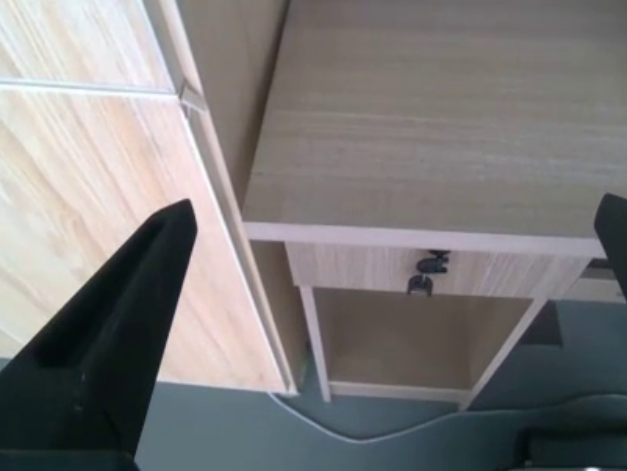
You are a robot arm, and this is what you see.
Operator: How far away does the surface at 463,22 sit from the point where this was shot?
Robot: Approx. 593 mm.
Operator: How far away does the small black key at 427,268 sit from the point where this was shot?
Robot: Approx. 485 mm.
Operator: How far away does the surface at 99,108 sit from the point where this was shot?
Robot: Approx. 404 mm.
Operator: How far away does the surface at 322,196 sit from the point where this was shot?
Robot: Approx. 464 mm.
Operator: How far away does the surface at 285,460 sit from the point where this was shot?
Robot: Approx. 1036 mm.
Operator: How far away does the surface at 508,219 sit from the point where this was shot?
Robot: Approx. 440 mm.
